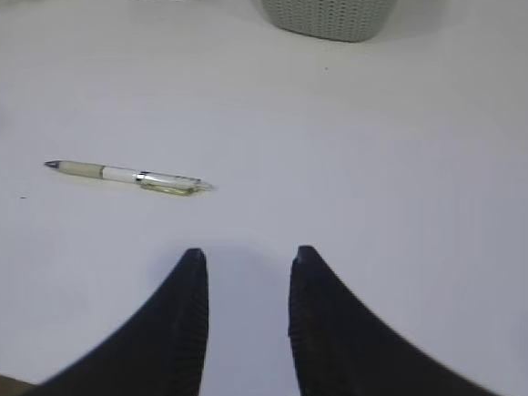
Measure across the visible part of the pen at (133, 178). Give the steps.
Actual span ≈ 15.0 cm
Opposite edges: (47, 167), (211, 189)
Span in the image = √((211 - 47)² + (189 - 167)²) = 165 px
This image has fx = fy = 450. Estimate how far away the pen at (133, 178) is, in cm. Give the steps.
Depth = focal length × actual span / span in the image = 450 × 15.0 / 165 = 40.9 cm
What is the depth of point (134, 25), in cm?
49.4
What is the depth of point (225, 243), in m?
0.348
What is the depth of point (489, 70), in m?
0.426
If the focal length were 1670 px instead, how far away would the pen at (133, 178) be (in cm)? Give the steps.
Depth = focal length × actual span / span in the image = 1670 × 15.0 / 165 = 151.8 cm
